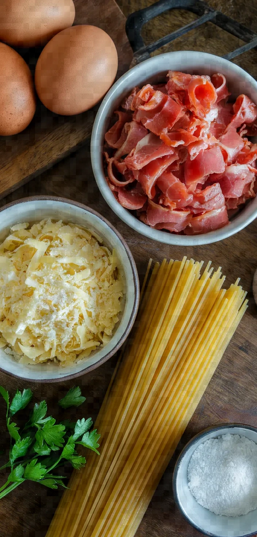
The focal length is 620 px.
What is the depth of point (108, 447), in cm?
39.8
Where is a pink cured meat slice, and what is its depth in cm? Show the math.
Position in the image: (159, 112)
Edges: (135, 120), (181, 106)
Size in pixels = √((181 − 135)² + (120 − 106)²) = 48 px
Physical size ≈ 2.9 cm
Distance from the camera = focal length × physical size / size in pixels = 620 × 2.9 / 48 = 37.5 cm
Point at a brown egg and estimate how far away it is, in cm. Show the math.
Position in the image: (76, 69)
Edges: (49, 109), (103, 30)
Size in pixels = √((103 − 49)² + (109 − 30)²) = 96 px
Physical size ≈ 5.6 cm
Distance from the camera = focal length × physical size / size in pixels = 620 × 5.6 / 96 = 36.2 cm
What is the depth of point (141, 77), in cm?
38.5
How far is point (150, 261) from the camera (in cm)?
40.5
